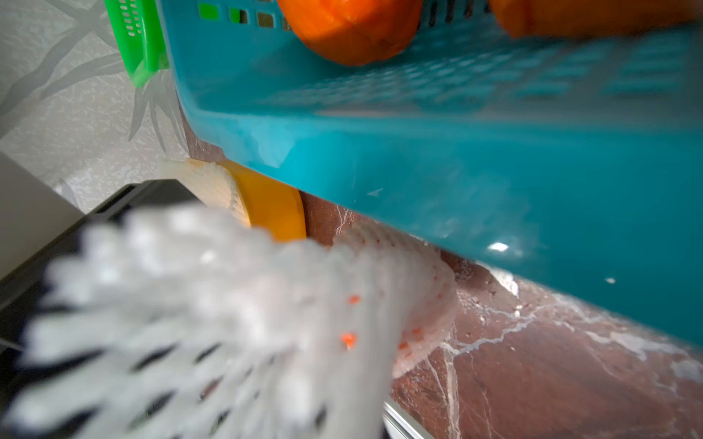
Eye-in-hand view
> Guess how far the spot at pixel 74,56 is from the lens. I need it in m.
Roughly 0.508 m from the viewpoint.
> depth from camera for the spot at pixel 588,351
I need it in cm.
It's roughly 11.0 cm from the lens.
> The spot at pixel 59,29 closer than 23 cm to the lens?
No.
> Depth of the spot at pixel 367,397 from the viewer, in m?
Around 0.068 m.
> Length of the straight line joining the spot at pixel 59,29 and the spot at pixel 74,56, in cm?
Estimated: 4.3 cm.
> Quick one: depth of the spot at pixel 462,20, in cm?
Looks like 11.4 cm.
